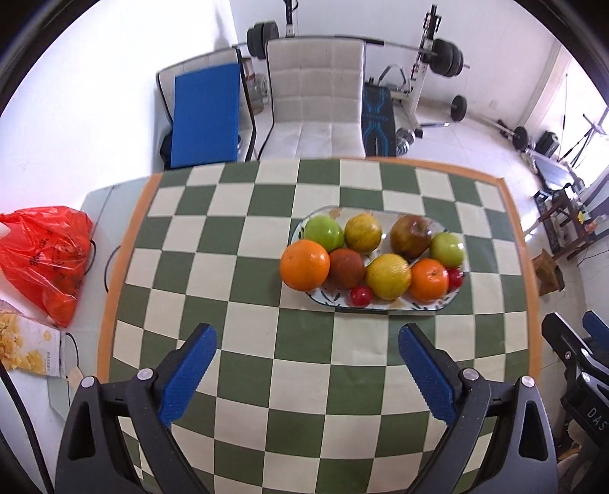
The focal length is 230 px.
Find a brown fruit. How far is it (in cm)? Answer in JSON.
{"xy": [346, 268], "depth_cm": 28.4}
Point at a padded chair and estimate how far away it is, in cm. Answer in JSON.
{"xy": [314, 99], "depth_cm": 82.8}
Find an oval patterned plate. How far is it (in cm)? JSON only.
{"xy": [381, 306], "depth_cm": 29.4}
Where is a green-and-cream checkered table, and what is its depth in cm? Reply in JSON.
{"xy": [244, 266], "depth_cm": 35.3}
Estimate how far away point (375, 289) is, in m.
0.284
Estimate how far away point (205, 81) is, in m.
0.662
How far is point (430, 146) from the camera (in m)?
1.429
